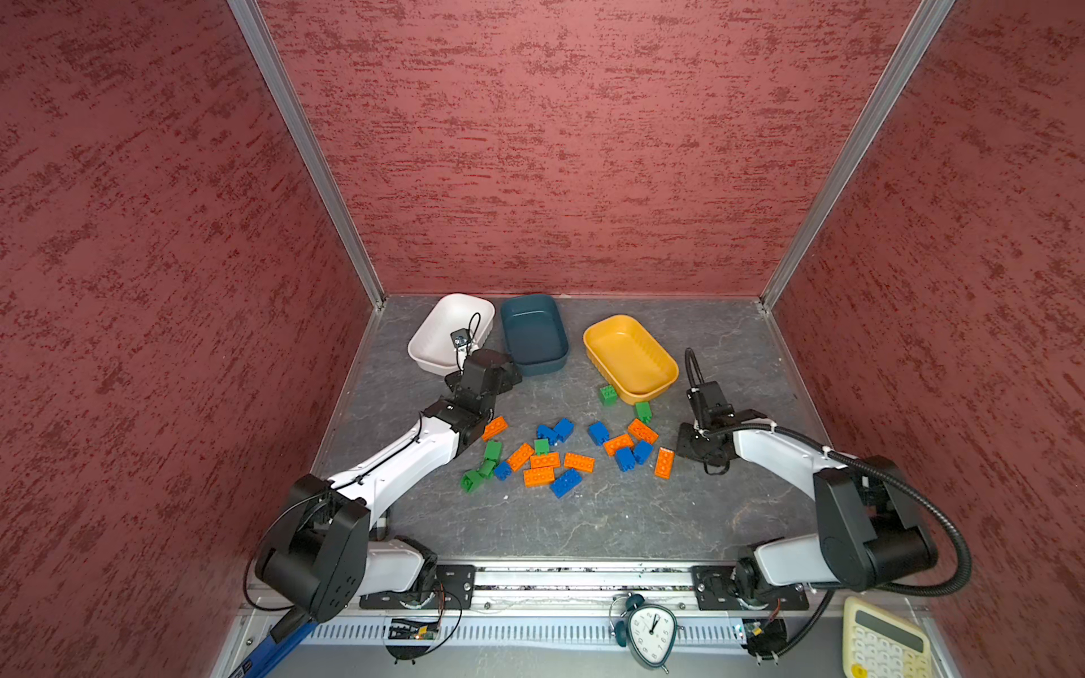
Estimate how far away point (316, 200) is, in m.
0.977
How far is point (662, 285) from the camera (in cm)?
123.3
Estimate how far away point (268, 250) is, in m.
0.811
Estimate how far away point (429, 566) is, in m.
0.671
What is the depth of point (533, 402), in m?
1.016
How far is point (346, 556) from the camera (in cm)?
42.3
